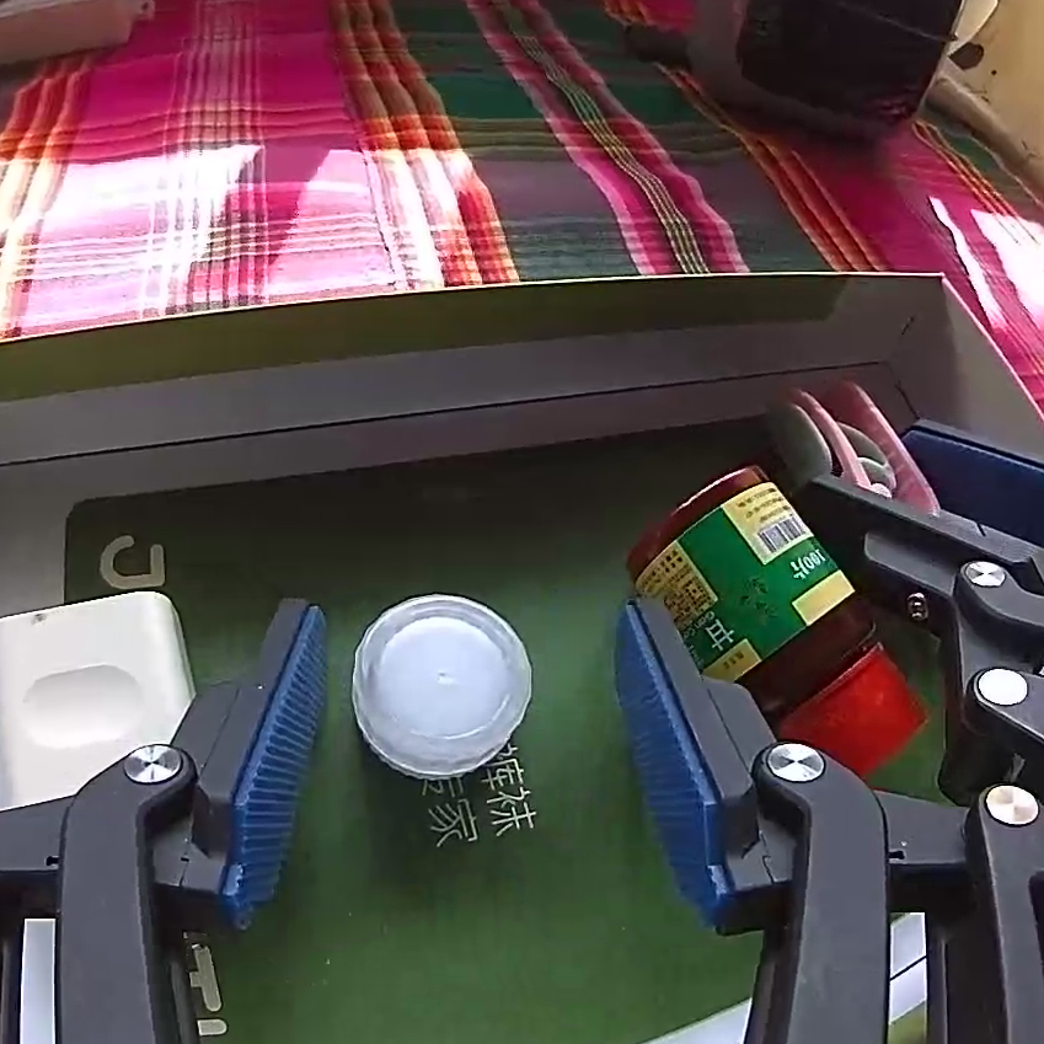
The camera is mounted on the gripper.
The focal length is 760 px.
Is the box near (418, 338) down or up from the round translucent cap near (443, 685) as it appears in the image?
up
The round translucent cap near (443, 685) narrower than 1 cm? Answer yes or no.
no
